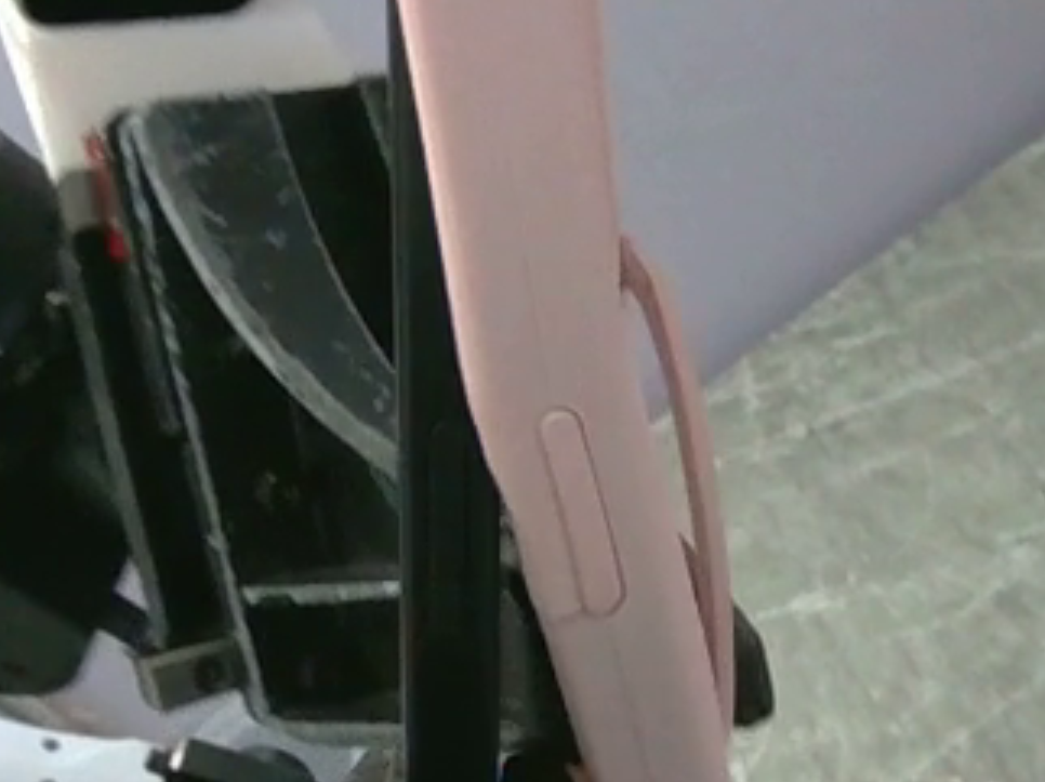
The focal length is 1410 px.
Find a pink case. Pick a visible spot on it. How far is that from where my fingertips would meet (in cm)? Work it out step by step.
Where the fingertips would meet: at (470, 778), depth ≈ 14.9 cm
Pink case: at (637, 689), depth ≈ 11.6 cm
Ahead = object depth − fingertip depth = 11.6 − 14.9 = -3.3 cm
Right of the fingertips ≈ 1.5 cm
Down from the fingertips ≈ -1.1 cm
Distance = √(ahead² + right² + down²) = √((-3.3)² + 1.5² + (-1.1)²) = 3.8 cm
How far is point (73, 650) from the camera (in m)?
0.34
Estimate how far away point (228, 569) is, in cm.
22.0
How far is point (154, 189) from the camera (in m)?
0.21
